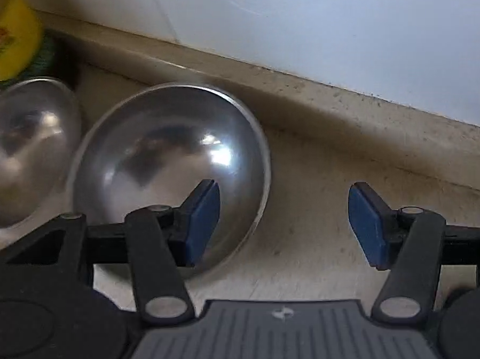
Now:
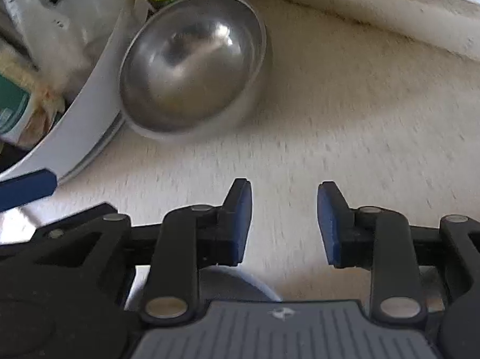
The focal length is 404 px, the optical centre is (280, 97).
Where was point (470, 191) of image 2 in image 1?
[297, 292]
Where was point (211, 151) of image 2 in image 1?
hidden
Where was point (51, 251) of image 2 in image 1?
on the gripper
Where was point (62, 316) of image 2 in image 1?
on the gripper
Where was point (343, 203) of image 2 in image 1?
on the gripper
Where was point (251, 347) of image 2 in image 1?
on the gripper
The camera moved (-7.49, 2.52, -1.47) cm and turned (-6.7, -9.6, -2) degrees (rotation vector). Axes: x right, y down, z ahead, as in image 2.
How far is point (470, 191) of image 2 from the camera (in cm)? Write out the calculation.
Match in image 1: (297, 292)
Lens distortion: too large to triangulate
Depth ≈ 21.8 cm
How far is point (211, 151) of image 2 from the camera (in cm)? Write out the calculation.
Match in image 1: hidden, so can't triangulate
Depth ≈ 28.5 cm
